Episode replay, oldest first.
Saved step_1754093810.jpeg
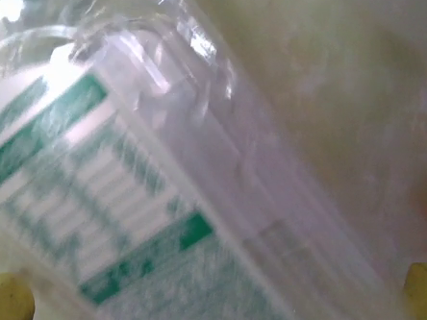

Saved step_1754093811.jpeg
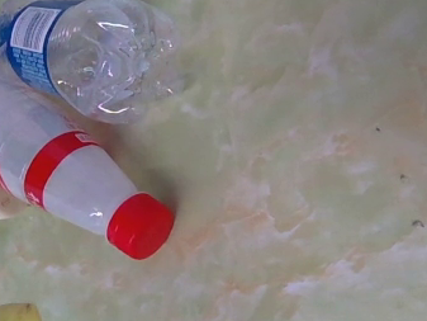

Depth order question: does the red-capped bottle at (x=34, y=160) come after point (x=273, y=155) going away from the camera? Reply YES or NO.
YES
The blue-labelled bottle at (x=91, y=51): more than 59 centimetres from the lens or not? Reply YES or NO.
NO
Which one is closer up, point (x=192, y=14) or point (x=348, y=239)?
point (x=348, y=239)
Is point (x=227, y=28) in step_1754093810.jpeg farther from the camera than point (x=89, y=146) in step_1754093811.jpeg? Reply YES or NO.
NO
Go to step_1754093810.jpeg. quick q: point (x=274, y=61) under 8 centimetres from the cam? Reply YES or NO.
NO
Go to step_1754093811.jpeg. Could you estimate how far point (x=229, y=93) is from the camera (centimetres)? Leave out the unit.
25.1
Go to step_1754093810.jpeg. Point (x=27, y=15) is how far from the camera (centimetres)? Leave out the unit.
10.0
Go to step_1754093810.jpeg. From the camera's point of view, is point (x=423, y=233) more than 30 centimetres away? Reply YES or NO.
NO
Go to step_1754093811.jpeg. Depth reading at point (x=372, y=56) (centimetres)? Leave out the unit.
20.4
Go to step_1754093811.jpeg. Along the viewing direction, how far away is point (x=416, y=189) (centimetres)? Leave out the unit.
18.9
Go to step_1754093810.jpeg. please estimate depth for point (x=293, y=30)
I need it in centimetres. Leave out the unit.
10.6
